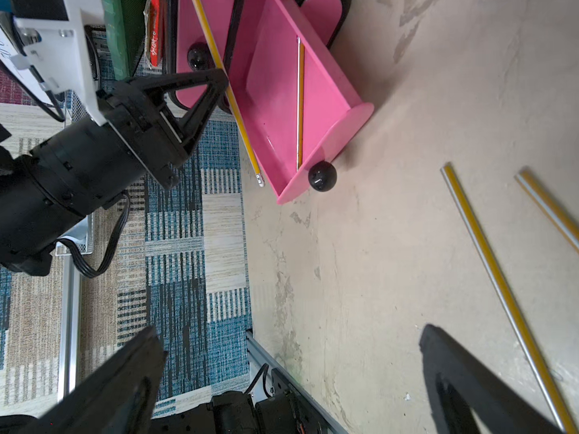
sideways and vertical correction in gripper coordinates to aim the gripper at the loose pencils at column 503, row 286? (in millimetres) 135 mm to the right / 41 mm down
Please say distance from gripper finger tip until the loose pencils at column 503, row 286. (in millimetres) 157 mm
